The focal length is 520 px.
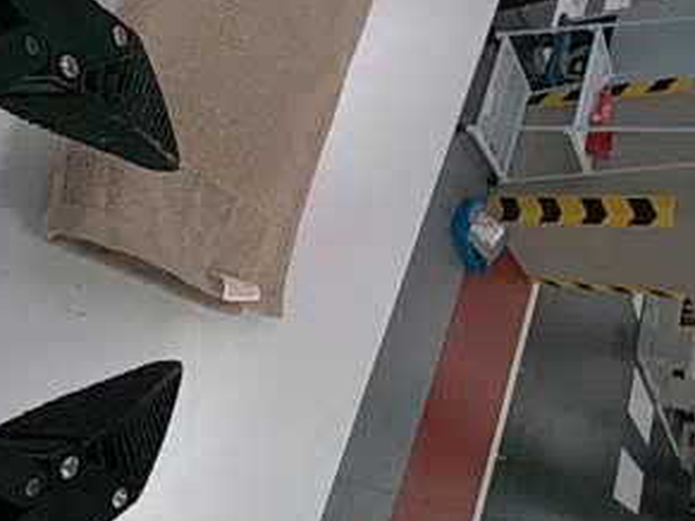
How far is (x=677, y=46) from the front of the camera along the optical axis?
227.1 cm

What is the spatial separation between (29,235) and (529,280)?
3.00 m

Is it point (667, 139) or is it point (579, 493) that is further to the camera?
point (579, 493)

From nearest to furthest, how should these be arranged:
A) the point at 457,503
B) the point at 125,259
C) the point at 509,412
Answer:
the point at 125,259 < the point at 457,503 < the point at 509,412

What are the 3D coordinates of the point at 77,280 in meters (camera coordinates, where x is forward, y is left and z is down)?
(0.279, 0.142, 0.011)

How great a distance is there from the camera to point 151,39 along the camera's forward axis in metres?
0.31

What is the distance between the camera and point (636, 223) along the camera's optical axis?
2.05 meters

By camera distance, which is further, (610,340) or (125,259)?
(610,340)

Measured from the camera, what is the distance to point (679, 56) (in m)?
2.25

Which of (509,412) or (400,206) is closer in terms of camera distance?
(400,206)

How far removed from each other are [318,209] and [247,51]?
0.13 m

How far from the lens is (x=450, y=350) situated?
2294mm

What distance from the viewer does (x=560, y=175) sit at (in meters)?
2.23

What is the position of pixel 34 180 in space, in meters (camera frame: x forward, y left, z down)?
(0.262, 0.154, -0.040)

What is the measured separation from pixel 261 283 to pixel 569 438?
168.08 inches

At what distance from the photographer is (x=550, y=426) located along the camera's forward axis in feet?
11.64

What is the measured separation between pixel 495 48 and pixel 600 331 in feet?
10.11

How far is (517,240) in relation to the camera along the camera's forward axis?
2606mm

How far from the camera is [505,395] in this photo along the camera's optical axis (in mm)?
2843

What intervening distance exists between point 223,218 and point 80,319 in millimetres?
105

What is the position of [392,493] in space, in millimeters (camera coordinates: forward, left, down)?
(2012, -180, 912)

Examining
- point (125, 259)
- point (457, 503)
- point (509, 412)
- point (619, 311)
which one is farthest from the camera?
point (619, 311)

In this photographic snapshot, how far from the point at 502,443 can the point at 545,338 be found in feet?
2.61
